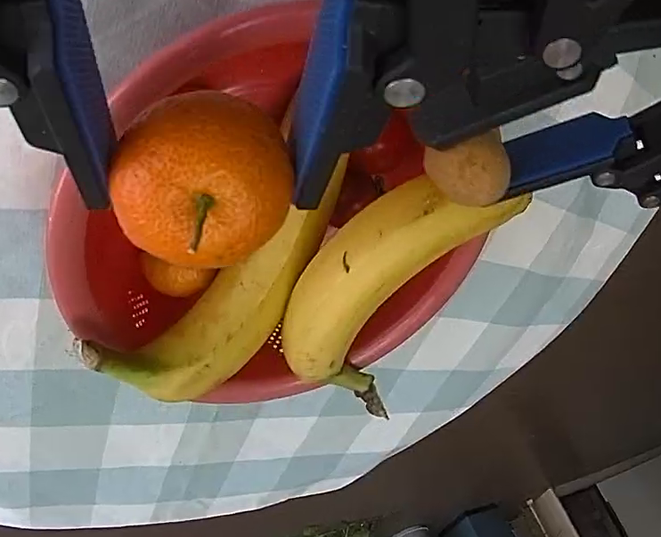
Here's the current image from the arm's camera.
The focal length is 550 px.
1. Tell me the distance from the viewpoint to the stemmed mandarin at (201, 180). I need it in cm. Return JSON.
{"estimate_cm": 10.1}
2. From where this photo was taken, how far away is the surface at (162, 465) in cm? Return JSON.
{"estimate_cm": 37.7}
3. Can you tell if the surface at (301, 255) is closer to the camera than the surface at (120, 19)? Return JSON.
{"estimate": false}
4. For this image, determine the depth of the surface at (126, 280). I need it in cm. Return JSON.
{"estimate_cm": 23.3}
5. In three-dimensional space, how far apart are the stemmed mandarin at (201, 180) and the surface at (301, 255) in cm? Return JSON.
{"estimate_cm": 12.9}
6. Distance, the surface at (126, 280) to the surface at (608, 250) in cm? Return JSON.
{"estimate_cm": 39.5}
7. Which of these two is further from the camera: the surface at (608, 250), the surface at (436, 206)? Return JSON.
{"estimate": "surface at (608, 250)"}
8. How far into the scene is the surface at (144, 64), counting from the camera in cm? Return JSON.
{"estimate_cm": 15.0}
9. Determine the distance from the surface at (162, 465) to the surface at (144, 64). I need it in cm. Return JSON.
{"estimate_cm": 31.8}
